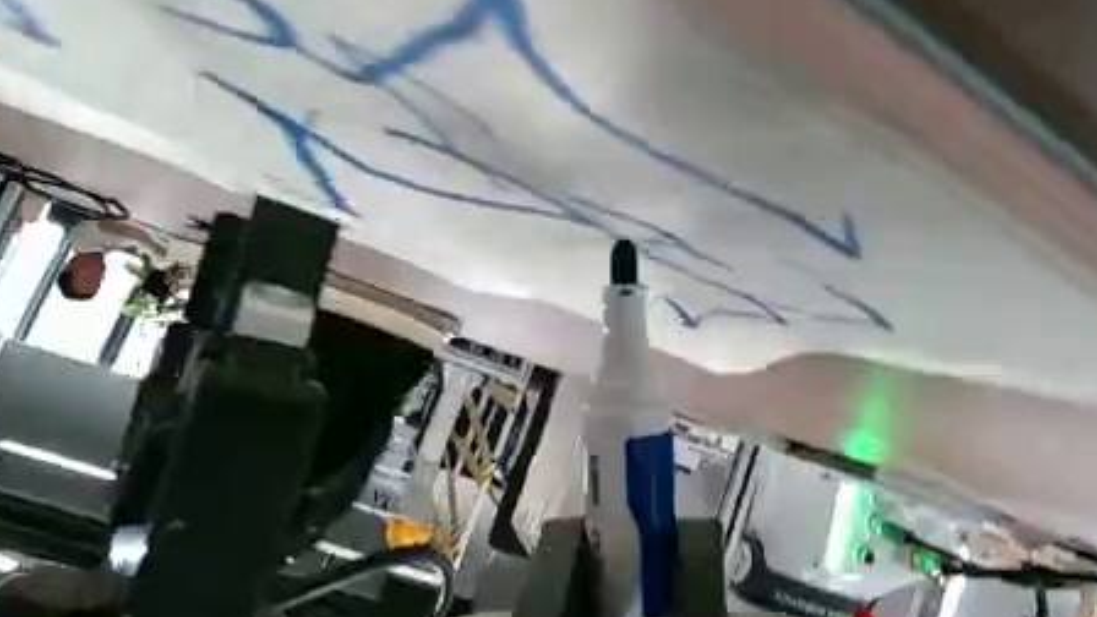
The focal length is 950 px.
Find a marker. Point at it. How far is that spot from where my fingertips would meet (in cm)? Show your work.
Where the fingertips would meet: at (639, 556), depth ≈ 15.6 cm
Marker: at (630, 478), depth ≈ 14.1 cm
Ahead = object depth − fingertip depth = 14.1 − 15.6 = -1.5 cm
Right of the fingertips ≈ 0.0 cm
Down from the fingertips ≈ -1.7 cm
Straight-line distance = √(ahead² + right² + down²) = √((-1.5)² + 0.0² + (-1.7)²) = 2.3 cm
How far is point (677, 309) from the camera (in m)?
0.182
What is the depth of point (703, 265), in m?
0.138
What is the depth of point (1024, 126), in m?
0.076
